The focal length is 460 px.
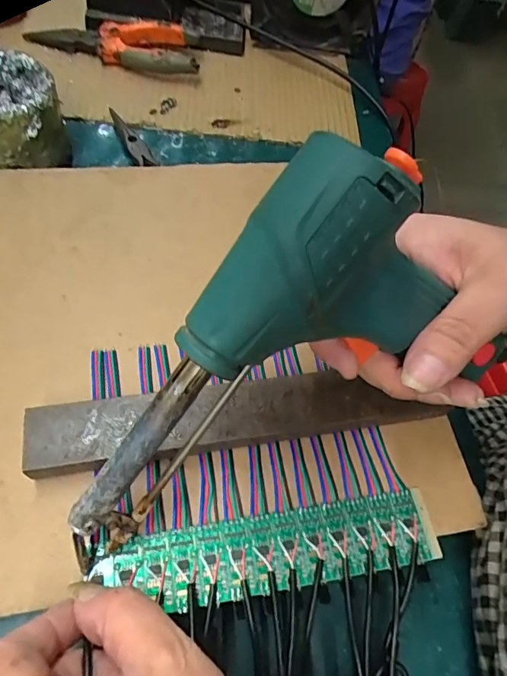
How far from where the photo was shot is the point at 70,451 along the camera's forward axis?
8.03 inches

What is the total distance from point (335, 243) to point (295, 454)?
128mm

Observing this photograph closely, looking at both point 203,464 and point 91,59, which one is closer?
point 203,464

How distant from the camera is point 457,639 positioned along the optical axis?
23.4 centimetres

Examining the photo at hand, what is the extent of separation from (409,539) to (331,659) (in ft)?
0.23

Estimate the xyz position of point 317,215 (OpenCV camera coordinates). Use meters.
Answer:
(0.019, -0.037, 0.138)

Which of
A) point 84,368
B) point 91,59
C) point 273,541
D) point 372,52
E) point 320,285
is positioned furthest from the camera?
point 372,52

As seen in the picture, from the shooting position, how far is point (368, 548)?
0.21 metres

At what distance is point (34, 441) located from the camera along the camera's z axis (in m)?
0.20

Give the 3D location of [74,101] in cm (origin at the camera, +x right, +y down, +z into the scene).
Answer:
(-15.6, -20.5, 39.6)

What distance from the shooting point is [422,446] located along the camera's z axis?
243 mm

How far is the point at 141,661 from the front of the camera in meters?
0.15

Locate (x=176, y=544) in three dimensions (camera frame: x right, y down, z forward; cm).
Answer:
(-3.4, 9.3, 20.6)

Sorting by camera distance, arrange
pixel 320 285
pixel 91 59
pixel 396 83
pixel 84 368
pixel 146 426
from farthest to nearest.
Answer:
pixel 396 83 > pixel 91 59 > pixel 84 368 > pixel 146 426 > pixel 320 285

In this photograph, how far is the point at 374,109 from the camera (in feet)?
1.44

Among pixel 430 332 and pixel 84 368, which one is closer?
pixel 430 332

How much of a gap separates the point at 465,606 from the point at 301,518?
0.354 ft

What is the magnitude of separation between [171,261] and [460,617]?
0.26m

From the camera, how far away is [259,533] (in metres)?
0.21

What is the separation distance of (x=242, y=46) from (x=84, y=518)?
465 mm

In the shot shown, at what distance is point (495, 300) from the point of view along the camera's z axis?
0.17 m

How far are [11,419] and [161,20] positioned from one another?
0.41 m
